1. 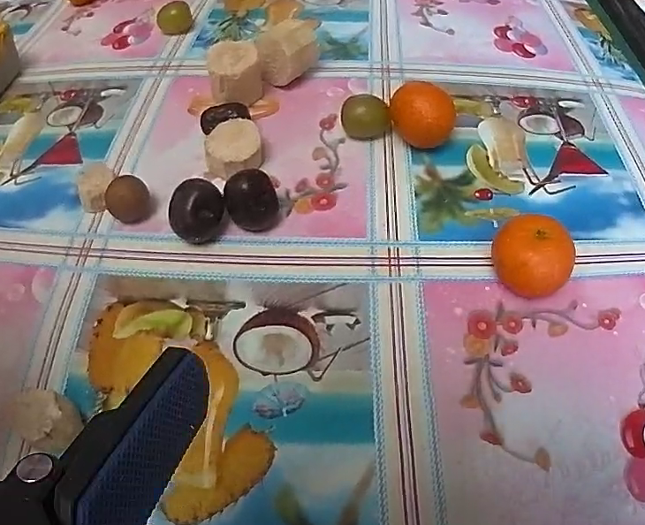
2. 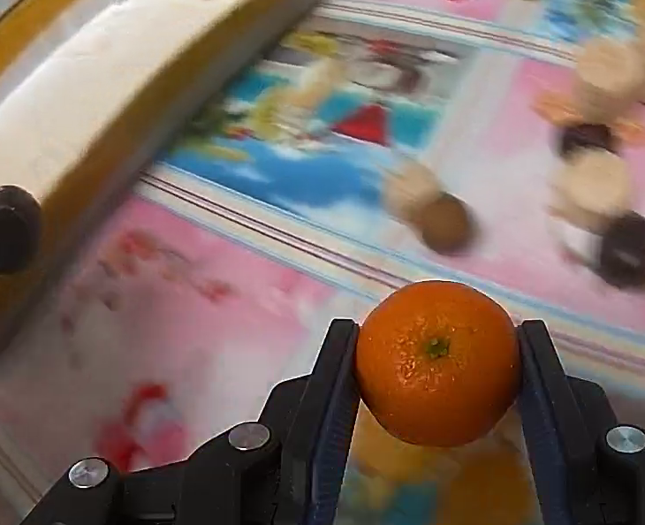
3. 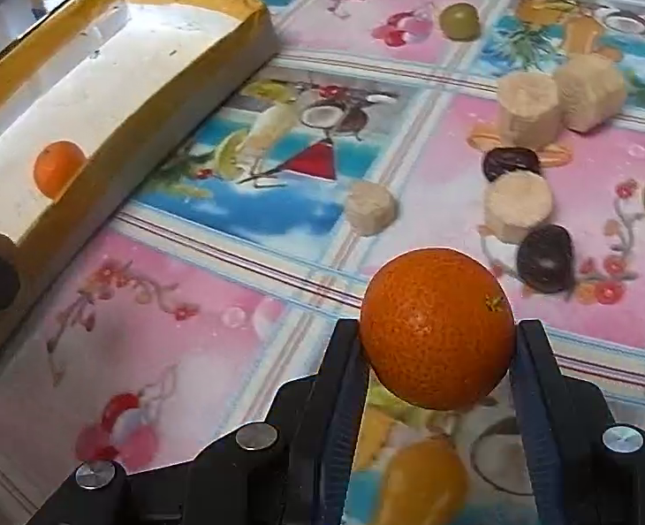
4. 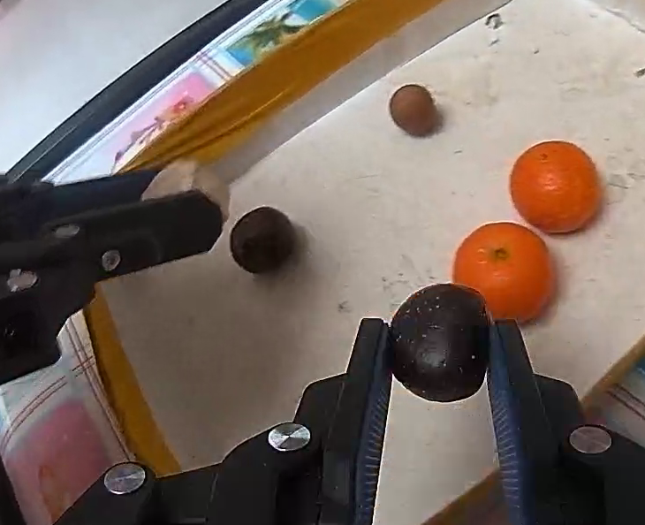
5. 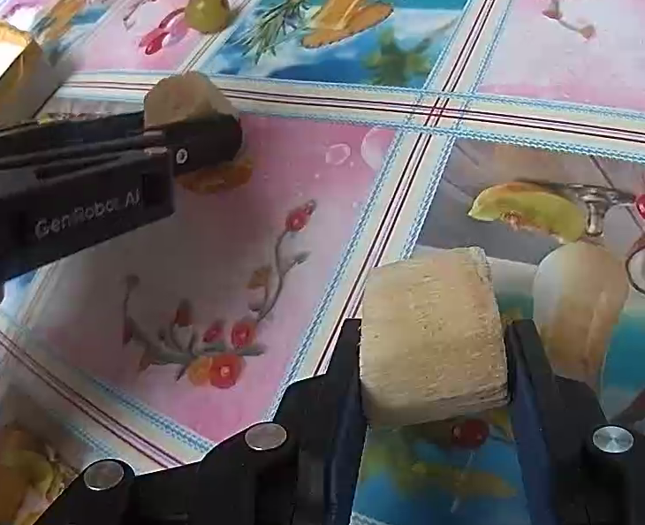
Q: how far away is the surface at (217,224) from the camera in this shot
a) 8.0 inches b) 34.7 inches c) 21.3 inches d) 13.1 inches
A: a)
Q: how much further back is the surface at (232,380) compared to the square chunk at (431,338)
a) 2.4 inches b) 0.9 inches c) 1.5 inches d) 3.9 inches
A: a)
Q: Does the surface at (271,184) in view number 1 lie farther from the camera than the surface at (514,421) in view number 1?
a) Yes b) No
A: a)
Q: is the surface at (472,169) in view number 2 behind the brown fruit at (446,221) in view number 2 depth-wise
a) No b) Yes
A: b)
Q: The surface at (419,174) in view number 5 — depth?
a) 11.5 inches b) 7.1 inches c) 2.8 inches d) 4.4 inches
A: b)
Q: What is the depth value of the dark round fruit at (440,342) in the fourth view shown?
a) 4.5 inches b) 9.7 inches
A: a)
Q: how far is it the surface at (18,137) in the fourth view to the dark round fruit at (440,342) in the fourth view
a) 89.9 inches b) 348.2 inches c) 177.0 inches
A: a)
